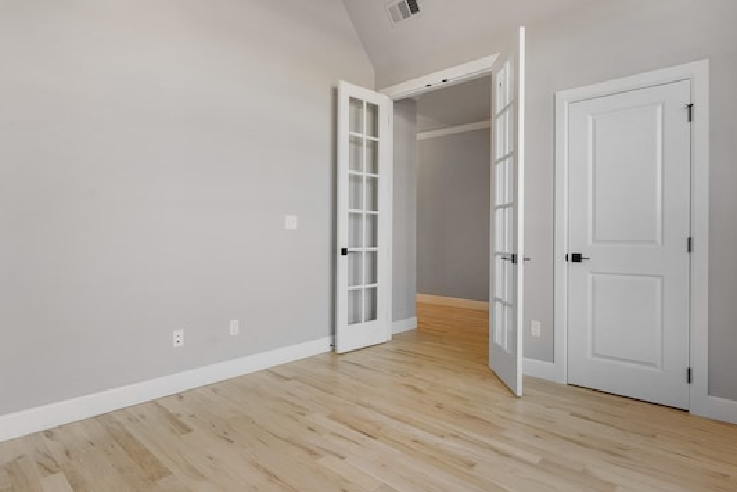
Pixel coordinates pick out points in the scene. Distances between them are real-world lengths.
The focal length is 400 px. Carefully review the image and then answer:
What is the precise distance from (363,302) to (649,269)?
2.40 meters

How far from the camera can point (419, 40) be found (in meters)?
3.64

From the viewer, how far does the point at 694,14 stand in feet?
7.44

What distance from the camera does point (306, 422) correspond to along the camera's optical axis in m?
2.35

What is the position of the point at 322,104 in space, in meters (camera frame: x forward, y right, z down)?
(3.72, -0.42, -1.30)

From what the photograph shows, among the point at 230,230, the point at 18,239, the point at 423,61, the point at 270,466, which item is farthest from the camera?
the point at 423,61

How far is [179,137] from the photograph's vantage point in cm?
284

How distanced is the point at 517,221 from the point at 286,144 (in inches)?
78.9

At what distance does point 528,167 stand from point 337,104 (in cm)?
185

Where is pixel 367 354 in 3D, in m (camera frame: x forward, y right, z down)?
(3.69, 0.00, 0.98)

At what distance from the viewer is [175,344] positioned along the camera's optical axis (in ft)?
9.35

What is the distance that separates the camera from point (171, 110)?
2.80 m

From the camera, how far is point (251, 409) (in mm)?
2544

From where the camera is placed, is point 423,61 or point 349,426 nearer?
point 349,426

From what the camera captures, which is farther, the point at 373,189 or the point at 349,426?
the point at 373,189

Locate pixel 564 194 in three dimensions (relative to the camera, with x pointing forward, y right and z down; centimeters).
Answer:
(286, 144, -37)

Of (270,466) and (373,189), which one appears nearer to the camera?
(270,466)

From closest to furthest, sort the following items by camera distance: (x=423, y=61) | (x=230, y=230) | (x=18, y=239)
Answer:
1. (x=18, y=239)
2. (x=230, y=230)
3. (x=423, y=61)

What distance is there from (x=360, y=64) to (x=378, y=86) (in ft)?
0.92

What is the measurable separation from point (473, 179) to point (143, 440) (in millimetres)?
5257

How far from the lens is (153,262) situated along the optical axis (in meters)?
2.74

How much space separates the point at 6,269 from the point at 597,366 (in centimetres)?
359

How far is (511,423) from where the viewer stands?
7.42 feet
